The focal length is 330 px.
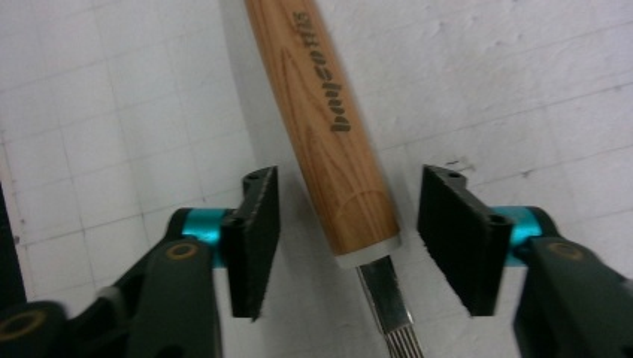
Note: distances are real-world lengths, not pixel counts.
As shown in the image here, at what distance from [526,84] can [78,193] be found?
0.152 m

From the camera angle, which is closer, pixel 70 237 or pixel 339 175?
pixel 339 175

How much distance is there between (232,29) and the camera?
0.109 m

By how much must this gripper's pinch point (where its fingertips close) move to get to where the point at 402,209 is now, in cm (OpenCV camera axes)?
(1.8, 0.3, -1.1)

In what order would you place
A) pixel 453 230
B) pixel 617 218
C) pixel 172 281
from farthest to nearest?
1. pixel 617 218
2. pixel 453 230
3. pixel 172 281

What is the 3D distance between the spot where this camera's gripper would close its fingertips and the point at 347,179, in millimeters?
28

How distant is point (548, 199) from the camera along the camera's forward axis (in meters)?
0.099

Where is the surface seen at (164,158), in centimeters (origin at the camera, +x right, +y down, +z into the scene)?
(-5.1, -0.7, 10.8)

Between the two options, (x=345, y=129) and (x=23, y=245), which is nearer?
(x=345, y=129)

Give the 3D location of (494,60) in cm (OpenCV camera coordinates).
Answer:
(5.7, -3.7, 10.2)

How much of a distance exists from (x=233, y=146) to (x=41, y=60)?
7.6 centimetres

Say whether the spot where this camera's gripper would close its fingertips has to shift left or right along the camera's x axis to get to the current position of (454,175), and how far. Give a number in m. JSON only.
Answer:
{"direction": "right", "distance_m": 0.028}

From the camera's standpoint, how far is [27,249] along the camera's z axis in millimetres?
111

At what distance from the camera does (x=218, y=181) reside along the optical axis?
0.350 ft

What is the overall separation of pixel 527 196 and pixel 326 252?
0.065 meters

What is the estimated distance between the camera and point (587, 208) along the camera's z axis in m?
0.098

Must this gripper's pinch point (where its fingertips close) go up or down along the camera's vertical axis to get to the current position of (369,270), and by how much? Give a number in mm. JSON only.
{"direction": "down", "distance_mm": 20}

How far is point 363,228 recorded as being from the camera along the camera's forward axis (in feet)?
0.277

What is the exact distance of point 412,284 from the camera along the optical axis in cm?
10.1

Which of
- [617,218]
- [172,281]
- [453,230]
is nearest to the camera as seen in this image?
[172,281]

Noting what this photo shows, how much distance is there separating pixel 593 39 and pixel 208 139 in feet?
0.413

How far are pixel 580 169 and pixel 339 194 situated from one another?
0.077 m

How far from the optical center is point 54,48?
113mm

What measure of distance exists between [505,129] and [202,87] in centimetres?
9.9

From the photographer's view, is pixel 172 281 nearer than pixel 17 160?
Yes

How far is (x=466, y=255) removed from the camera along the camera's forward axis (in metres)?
0.070

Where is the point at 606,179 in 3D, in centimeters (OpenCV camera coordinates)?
(8.9, 0.0, 9.8)
